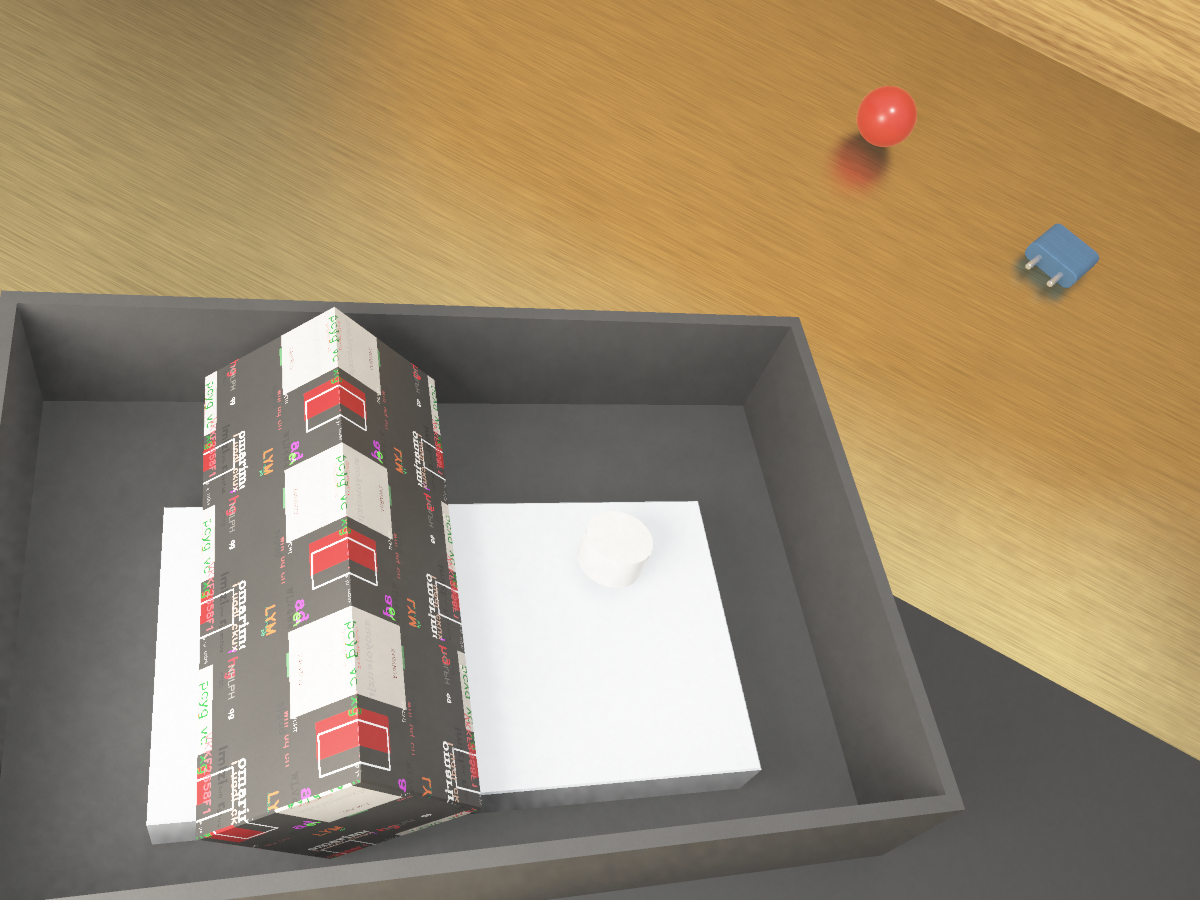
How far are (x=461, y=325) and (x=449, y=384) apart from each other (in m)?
0.048

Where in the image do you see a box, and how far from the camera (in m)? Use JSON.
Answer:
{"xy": [328, 602], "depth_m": 0.406}

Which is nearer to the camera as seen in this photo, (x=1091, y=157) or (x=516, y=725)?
(x=516, y=725)

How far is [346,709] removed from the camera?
1.253 ft

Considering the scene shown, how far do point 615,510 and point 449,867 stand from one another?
0.202 meters

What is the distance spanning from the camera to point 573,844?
40.4cm

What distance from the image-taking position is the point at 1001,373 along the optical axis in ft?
2.345

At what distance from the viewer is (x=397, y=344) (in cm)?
53.8

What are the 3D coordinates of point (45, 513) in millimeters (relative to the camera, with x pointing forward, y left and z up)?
(498, 251, -29)

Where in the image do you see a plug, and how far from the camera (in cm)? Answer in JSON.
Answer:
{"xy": [1061, 256], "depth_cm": 77.5}

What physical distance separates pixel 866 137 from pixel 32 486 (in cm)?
59.5

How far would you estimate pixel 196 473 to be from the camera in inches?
20.78

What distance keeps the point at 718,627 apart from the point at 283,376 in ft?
0.748

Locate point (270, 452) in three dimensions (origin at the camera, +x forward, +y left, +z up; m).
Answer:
(0.456, 0.136, -0.001)

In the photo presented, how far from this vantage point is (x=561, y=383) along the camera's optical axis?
589mm

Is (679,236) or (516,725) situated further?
(679,236)

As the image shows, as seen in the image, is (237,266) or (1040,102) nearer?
(237,266)

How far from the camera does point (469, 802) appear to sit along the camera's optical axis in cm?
41.7

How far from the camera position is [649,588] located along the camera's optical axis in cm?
52.1
